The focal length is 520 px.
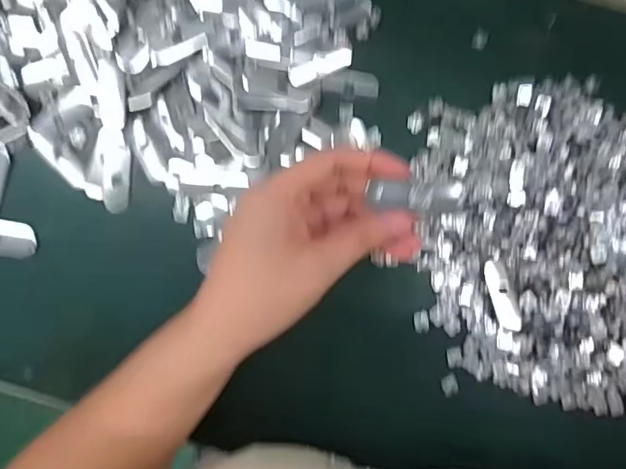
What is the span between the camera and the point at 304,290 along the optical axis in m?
0.257

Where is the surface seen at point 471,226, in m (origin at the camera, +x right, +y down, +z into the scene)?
(0.116, -0.006, 0.372)

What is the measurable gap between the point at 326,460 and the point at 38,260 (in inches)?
10.19

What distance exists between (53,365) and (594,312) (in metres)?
0.392

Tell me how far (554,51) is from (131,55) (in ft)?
1.036

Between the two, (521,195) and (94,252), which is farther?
(94,252)

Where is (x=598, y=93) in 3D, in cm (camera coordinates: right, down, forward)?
(21.1, -10.4, 36.1)

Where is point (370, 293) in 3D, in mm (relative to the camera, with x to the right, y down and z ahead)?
(43, 42, 379)

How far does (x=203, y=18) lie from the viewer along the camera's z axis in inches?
15.12

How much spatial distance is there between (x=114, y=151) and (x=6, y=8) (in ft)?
0.414

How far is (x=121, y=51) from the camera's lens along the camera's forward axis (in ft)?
1.284

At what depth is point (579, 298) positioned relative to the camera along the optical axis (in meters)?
0.363

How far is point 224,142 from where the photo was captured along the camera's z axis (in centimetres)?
37.9

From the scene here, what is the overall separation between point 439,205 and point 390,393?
5.40 inches

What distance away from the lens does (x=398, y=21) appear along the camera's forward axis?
38.1cm

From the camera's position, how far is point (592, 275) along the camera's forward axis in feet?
1.184

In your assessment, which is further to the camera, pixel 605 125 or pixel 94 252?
pixel 94 252

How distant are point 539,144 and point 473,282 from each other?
11.2cm

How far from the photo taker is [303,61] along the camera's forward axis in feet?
1.250

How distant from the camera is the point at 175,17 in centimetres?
38.7
